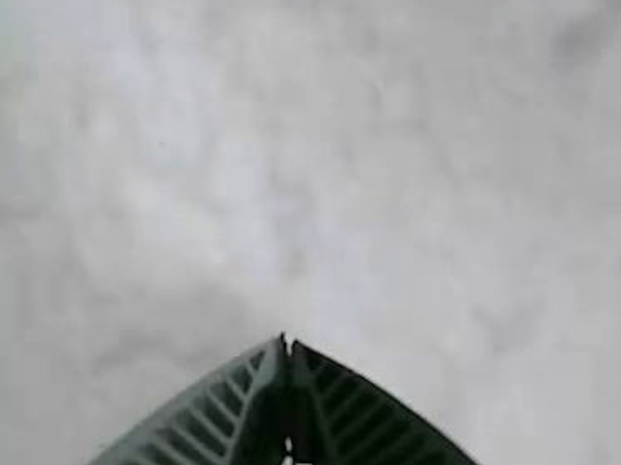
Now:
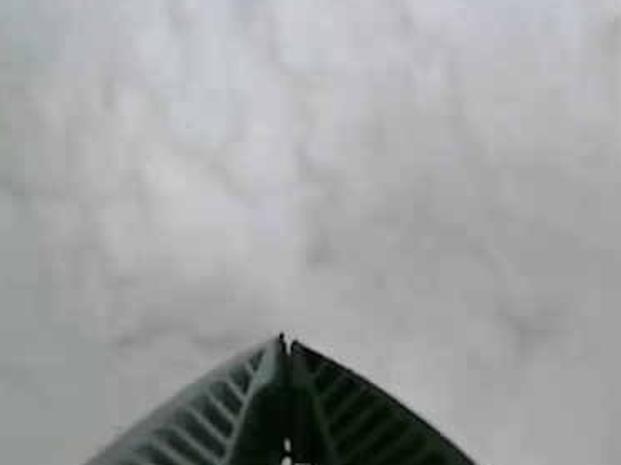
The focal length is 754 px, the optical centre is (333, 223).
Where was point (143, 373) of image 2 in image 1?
[123, 387]
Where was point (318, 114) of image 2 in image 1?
[289, 127]
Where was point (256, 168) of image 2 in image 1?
[230, 181]
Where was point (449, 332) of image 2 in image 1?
[423, 338]
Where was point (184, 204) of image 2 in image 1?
[160, 219]
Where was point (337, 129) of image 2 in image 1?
[308, 141]
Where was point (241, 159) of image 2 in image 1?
[215, 173]
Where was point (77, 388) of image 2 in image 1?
[59, 404]
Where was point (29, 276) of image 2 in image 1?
[8, 294]
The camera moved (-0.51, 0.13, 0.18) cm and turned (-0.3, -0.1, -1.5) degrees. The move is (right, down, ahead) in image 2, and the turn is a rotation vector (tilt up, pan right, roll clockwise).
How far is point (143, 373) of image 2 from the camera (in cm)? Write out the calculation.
In image 1: (123, 387)
Lens distortion: small
Without the rotation = (123, 387) rotated by (0.3, 0.1, 1.5) degrees = (120, 377)
Parallax in x = 120 - 143 = -23 px
Pixels from centre = 120 - 333 = -213 px
Depth = (focal length × move right - pixels from centre × move ahead) / parallax = (754 × (-0.51) - (-213) × 0.18) / (-23) = (-384.54 - (-38.34)) / (-23) = -346.2 / (-23) = 15.1 cm
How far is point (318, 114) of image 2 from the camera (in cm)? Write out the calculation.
In image 1: (289, 127)
Lens distortion: small
Without the rotation = (289, 127) rotated by (0.3, 0.1, 1.5) degrees = (293, 122)
Parallax in x = 293 - 318 = -25 px
Pixels from centre = 293 - 333 = -40 px
Depth = (focal length × move right - pixels from centre × move ahead) / parallax = (754 × (-0.51) - (-40) × 0.18) / (-25) = (-384.54 - (-7.2)) / (-25) = -377.34 / (-25) = 15.1 cm
